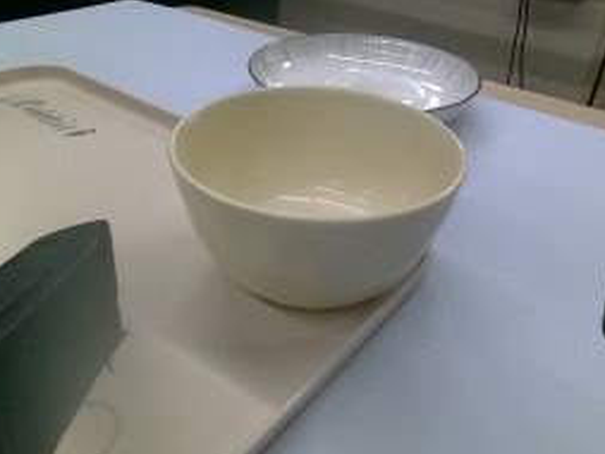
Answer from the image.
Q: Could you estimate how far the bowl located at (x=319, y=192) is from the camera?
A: ~29.2 centimeters
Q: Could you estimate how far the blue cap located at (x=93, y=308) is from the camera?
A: can't see any blue cap
